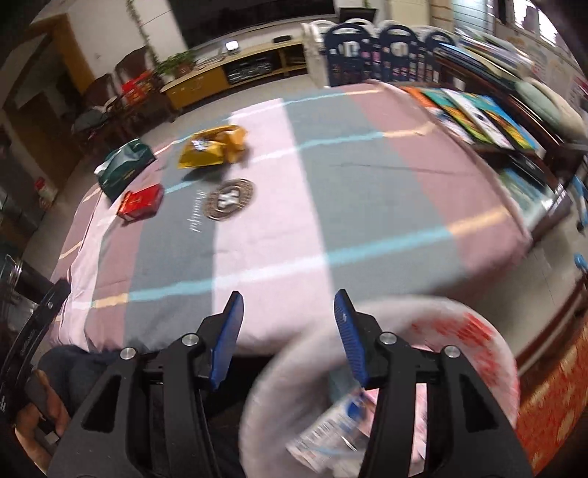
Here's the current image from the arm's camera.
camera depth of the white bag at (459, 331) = 0.17 metres
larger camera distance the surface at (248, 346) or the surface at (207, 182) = The surface at (207, 182)
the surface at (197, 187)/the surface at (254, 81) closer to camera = The surface at (197, 187)
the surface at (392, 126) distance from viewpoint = 0.35 metres
